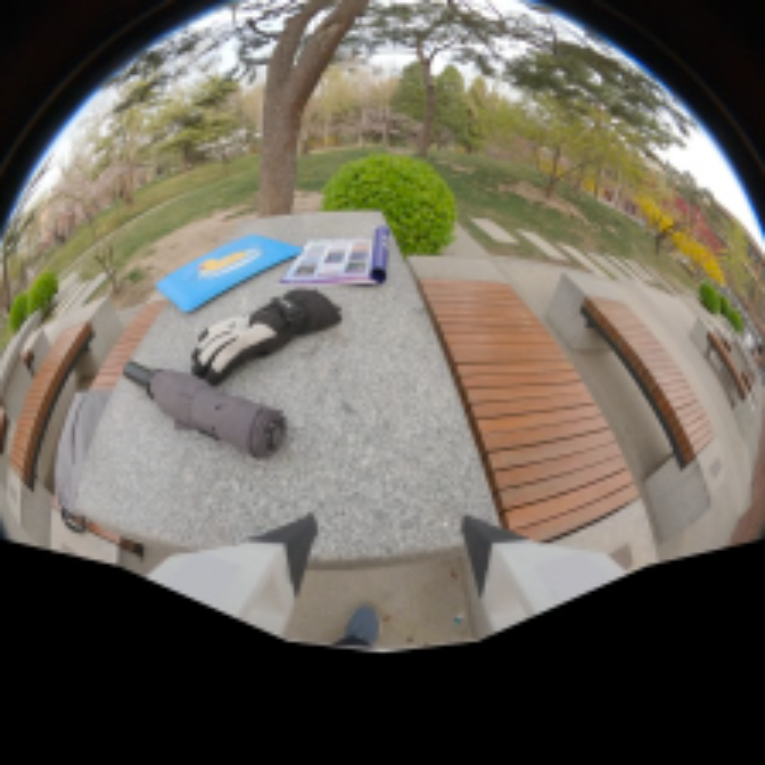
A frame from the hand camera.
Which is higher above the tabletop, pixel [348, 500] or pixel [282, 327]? pixel [282, 327]
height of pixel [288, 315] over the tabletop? 4.3 centimeters
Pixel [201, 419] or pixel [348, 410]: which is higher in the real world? pixel [201, 419]
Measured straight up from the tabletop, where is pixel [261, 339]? 4.0 centimeters
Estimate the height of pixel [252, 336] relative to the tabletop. 4.4 centimeters
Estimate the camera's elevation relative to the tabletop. 29.0 centimeters
